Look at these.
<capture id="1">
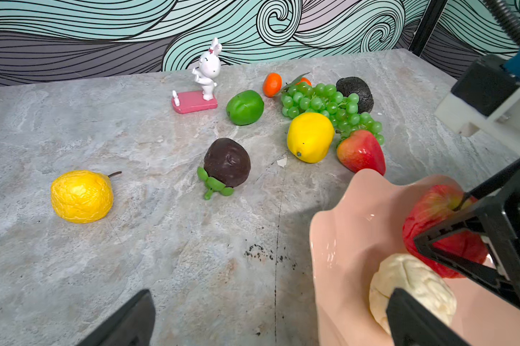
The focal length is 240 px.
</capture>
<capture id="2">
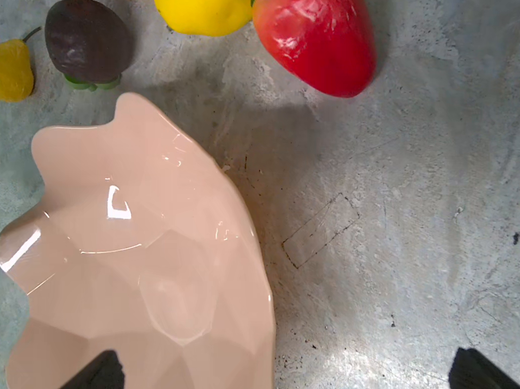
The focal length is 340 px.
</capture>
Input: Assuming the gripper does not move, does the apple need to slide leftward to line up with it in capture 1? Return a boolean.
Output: true
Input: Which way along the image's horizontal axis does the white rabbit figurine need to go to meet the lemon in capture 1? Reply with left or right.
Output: right
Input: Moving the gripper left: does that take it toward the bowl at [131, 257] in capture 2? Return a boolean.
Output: true
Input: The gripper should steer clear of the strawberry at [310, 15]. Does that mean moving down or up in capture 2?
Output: down
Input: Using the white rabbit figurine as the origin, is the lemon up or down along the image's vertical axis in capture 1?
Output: down
